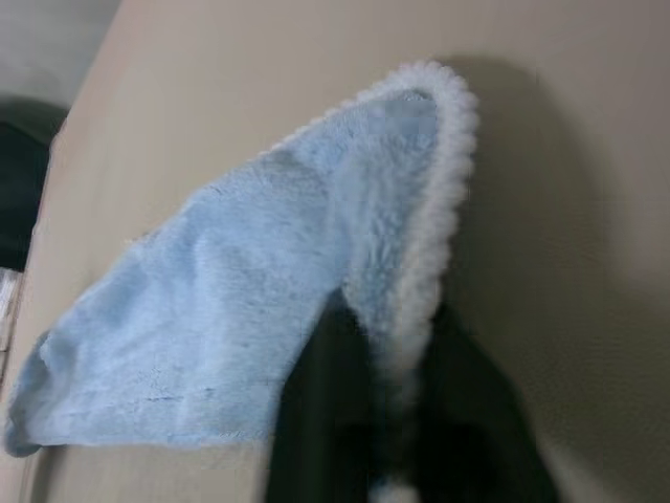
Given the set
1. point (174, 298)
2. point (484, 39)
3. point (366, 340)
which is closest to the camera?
point (366, 340)

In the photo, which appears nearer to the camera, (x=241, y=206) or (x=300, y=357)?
(x=300, y=357)

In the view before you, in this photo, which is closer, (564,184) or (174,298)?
(564,184)

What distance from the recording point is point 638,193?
0.075 metres

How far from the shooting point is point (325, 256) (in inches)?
3.91

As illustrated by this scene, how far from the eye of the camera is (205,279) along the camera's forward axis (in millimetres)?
137

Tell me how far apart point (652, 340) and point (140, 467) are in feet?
0.743

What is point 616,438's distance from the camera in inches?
2.81

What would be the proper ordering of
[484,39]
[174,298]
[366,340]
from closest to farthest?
[366,340], [484,39], [174,298]

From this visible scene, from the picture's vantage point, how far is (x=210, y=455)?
163mm

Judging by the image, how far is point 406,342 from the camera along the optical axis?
0.220 ft

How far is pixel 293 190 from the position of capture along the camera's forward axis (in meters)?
0.111

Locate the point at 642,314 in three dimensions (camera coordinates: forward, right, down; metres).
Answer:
(0.072, 0.055, 0.011)

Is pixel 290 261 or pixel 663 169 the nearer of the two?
pixel 663 169

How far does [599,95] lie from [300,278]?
7.7 centimetres

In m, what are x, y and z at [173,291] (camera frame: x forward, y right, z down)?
(0.173, -0.066, 0.017)

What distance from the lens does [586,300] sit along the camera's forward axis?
0.077 meters

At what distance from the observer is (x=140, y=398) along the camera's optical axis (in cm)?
17.5

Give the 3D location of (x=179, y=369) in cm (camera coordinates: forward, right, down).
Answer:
(15.5, -5.7, 4.4)

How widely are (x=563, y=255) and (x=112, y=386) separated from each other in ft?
0.671

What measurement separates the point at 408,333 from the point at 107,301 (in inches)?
7.95

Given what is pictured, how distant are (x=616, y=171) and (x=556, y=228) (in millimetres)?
15

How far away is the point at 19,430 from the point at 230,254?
273 mm
